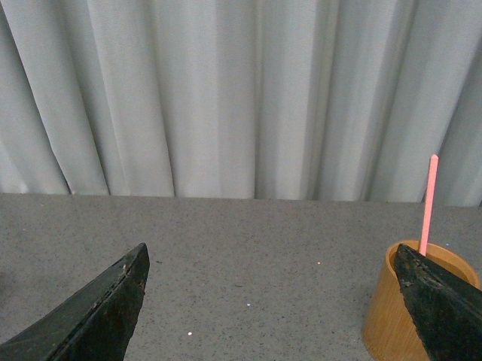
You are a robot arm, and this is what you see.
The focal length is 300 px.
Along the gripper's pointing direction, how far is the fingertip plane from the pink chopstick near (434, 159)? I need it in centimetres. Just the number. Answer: 21.4
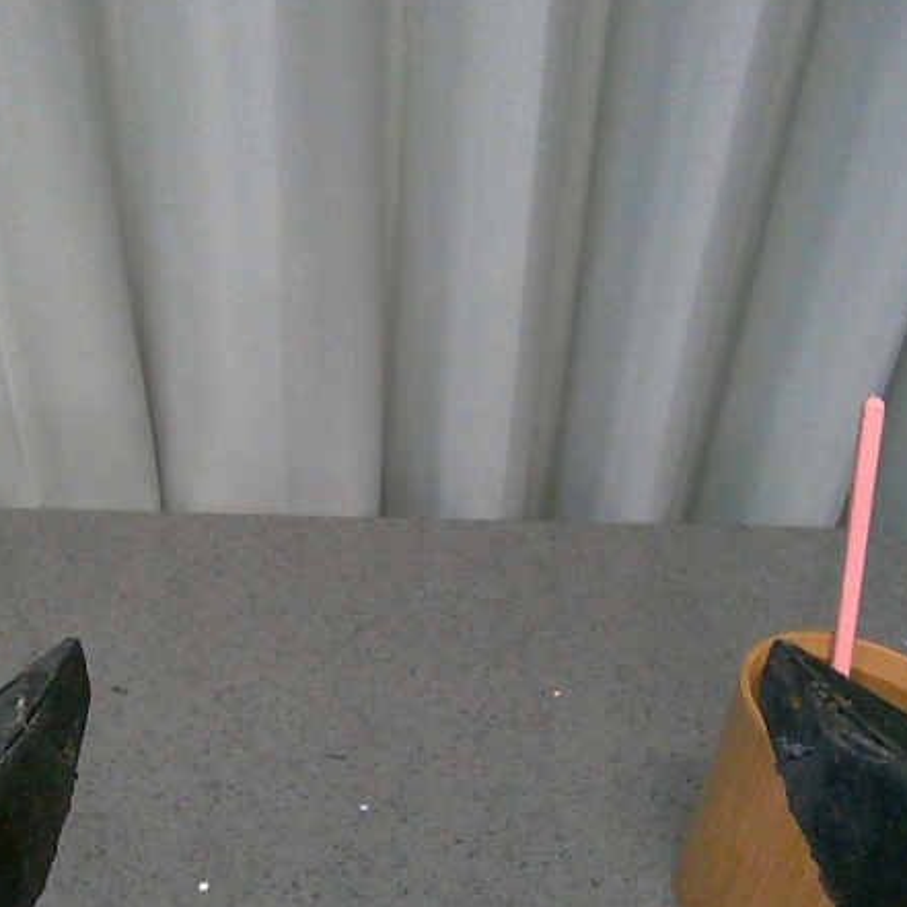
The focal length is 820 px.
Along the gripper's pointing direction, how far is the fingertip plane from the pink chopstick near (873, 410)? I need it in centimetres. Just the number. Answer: 21.2
